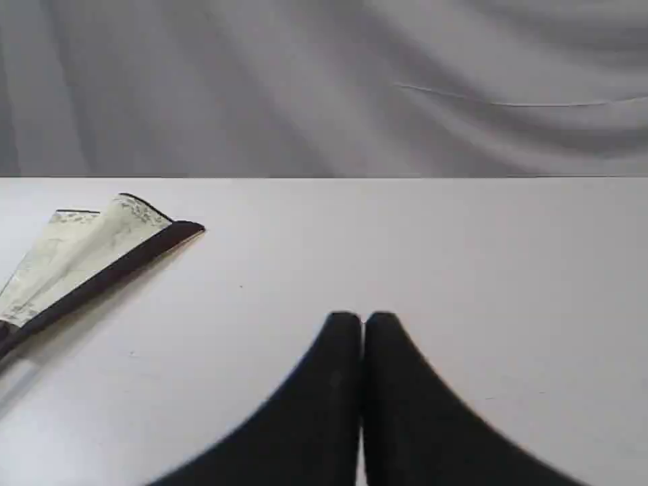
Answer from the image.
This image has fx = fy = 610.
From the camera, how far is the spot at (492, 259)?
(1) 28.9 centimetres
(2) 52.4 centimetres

2

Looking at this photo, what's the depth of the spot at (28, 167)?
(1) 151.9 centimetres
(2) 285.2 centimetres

1

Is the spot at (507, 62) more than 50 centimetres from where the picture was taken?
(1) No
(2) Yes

2

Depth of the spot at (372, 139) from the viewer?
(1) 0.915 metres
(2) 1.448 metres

2

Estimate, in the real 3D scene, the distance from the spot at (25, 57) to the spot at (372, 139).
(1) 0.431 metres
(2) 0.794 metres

2

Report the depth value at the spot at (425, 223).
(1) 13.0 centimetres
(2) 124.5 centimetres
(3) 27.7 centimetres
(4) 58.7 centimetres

4

